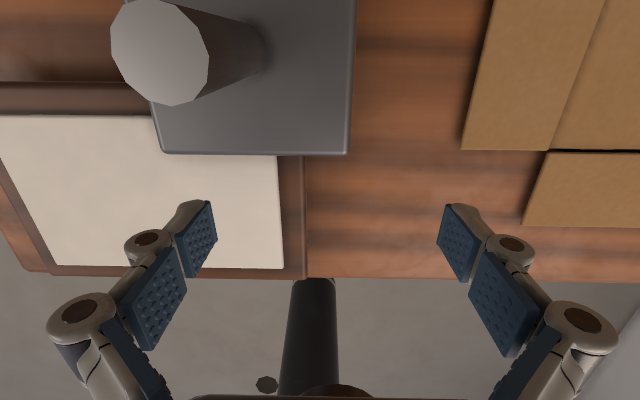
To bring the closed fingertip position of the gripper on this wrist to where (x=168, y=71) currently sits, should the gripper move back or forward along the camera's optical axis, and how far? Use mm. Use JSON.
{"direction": "back", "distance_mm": 60}

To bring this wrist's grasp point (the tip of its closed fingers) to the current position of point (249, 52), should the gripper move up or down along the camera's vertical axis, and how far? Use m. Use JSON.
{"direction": "up", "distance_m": 0.070}

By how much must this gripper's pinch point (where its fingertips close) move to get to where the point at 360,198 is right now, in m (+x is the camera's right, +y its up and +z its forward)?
(0.033, 0.011, 0.124)

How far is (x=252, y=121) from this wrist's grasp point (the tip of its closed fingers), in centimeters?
7.8

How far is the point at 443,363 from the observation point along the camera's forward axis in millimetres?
1606

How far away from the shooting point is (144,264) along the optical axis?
0.313 ft

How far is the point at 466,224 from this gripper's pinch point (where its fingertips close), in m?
0.060

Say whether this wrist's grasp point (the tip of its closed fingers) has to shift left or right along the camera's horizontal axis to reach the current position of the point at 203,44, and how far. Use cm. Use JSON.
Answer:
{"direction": "left", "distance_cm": 3.4}

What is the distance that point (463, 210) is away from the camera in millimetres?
125

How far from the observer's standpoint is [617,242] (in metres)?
0.280

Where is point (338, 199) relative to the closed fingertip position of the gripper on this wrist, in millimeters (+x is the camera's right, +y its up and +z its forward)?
(13, 10, 125)

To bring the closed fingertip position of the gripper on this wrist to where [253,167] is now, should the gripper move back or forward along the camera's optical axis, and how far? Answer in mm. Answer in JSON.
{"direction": "forward", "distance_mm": 71}

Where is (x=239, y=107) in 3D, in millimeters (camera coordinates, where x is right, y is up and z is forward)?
(-46, 53, 170)

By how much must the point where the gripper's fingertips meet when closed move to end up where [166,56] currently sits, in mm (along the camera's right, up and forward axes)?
(-44, 48, -61)

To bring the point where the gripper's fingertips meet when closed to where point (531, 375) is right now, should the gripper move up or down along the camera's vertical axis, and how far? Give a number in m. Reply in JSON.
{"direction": "down", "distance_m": 0.029}

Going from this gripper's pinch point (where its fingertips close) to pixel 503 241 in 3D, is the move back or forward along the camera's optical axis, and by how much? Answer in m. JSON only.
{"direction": "back", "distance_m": 0.034}

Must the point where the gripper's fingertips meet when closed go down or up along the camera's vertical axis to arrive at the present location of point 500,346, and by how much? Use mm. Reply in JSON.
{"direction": "down", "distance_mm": 36}

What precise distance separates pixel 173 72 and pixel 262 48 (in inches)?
3.01
